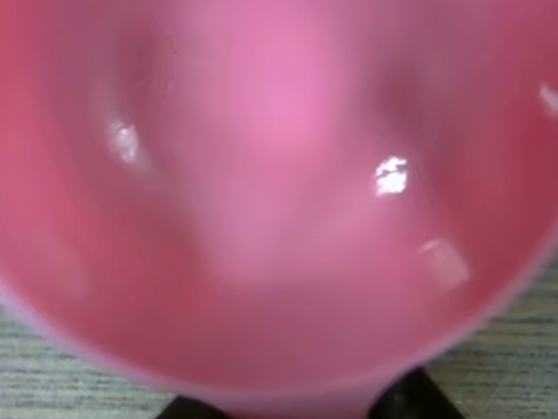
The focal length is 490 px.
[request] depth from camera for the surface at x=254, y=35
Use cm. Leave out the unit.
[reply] 8.3
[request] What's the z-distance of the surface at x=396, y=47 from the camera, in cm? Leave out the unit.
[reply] 8.2
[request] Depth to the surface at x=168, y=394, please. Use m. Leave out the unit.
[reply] 0.103
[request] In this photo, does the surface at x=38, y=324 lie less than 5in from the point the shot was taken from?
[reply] Yes
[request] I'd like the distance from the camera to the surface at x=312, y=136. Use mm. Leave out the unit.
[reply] 86
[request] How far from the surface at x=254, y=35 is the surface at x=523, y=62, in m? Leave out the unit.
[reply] 0.048
